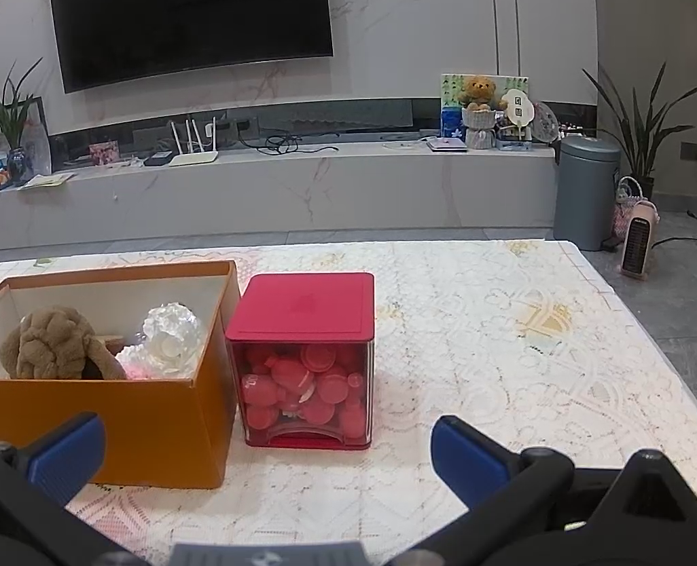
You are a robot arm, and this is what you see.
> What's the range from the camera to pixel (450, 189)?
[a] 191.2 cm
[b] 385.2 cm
[a] 191.2 cm
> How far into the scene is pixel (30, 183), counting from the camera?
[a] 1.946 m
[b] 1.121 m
[a] 1.946 m
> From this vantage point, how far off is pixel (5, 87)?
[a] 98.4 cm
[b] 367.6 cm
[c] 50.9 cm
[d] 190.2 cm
[d] 190.2 cm
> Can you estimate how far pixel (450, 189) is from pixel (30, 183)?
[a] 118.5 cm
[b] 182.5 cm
[b] 182.5 cm
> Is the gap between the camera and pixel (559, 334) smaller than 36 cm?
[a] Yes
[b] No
[b] No
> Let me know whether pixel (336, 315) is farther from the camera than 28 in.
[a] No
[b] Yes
[a] No
